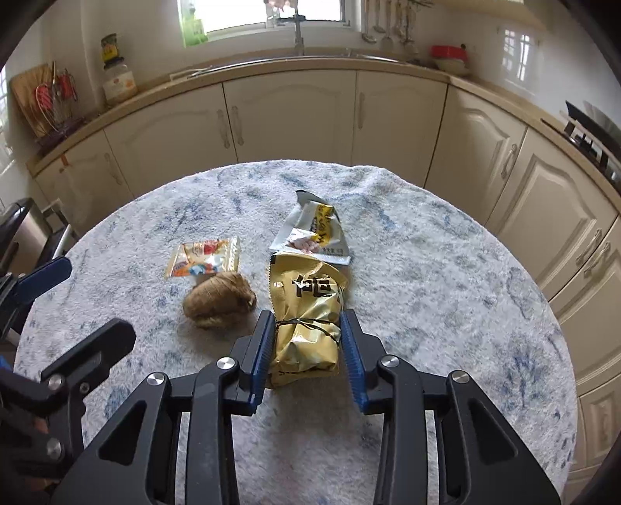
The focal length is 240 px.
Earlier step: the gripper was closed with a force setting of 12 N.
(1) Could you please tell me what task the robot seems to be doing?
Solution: Gripping a gold packet
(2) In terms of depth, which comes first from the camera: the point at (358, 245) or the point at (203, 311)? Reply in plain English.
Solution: Between the point at (358, 245) and the point at (203, 311), the one more in the foreground is the point at (203, 311).
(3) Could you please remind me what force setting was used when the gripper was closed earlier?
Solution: 12 N
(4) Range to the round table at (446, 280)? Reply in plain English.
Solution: The z-distance from the camera to the round table at (446, 280) is 148 mm.
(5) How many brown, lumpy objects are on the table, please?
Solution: There is one brown, lumpy object on the table.
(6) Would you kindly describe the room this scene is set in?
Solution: It is a kitchen with cream-coloured cabinets and a wooden-edged countertop.
